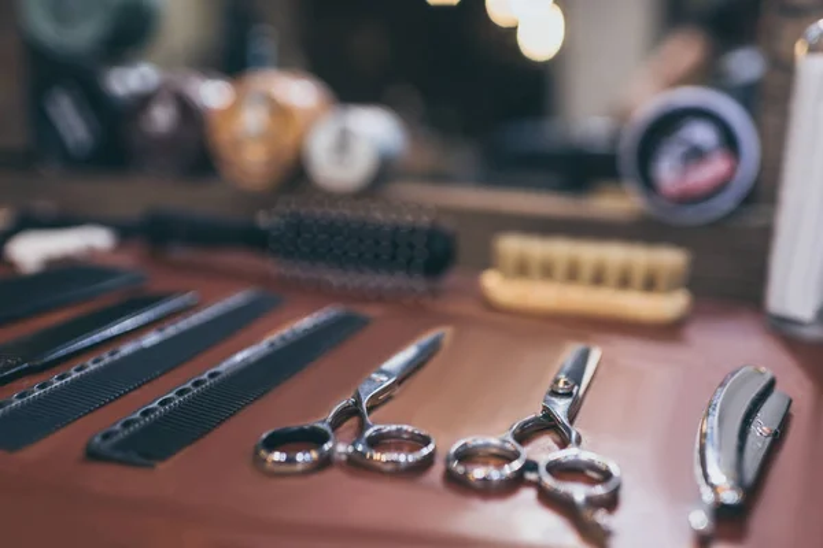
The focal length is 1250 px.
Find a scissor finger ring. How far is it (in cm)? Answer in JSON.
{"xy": [392, 458], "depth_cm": 54.3}
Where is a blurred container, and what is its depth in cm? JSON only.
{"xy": [690, 155], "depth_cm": 76.6}
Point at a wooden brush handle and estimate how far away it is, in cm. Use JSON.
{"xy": [582, 300], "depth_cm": 74.9}
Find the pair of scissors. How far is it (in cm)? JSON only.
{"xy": [369, 430], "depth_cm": 56.4}
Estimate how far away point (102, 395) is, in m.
0.599
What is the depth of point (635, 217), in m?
0.810
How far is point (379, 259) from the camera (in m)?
0.787
